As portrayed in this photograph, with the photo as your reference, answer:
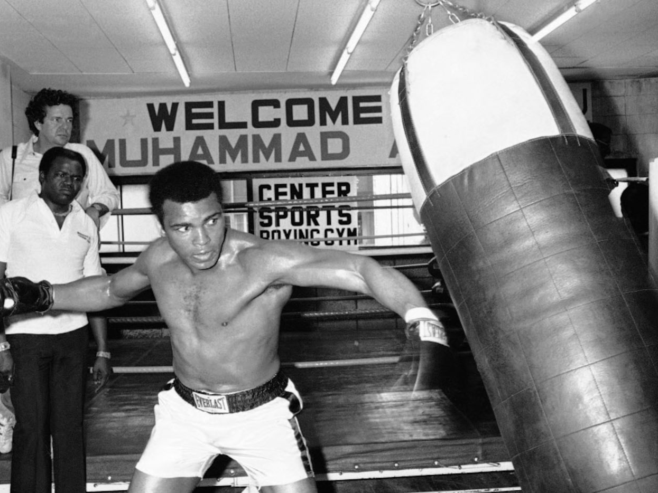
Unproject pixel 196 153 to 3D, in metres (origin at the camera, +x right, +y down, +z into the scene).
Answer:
(-1.66, -1.16, 8.41)

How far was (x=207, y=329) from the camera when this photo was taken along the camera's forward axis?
219 cm

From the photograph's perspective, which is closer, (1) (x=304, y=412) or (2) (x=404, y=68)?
(2) (x=404, y=68)

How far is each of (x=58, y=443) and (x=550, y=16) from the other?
562 centimetres

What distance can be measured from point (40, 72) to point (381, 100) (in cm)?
403

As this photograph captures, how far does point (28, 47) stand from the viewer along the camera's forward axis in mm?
6522

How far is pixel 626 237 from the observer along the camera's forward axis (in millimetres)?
2050

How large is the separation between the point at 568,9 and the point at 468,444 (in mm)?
4403

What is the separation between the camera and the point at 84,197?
11.8 ft

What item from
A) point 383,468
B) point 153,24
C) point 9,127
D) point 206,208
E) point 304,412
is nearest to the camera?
point 206,208

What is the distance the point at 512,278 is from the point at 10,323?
2.00 metres

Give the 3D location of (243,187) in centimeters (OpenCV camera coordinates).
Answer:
(-109, -76, 854)

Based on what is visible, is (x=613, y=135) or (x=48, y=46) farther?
(x=613, y=135)

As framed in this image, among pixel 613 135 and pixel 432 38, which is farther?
pixel 613 135

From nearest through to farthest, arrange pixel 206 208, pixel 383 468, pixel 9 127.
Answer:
pixel 206 208 → pixel 383 468 → pixel 9 127

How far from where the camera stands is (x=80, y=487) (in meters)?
2.76

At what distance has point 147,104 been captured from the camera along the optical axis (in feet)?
27.7

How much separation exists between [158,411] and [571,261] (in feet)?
4.66

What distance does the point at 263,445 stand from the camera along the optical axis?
6.95 feet

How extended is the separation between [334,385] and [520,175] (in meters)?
3.01

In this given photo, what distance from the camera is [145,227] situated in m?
8.36

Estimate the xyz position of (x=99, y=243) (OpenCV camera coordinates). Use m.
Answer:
(-1.09, -0.02, 3.19)

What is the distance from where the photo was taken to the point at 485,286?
204 cm
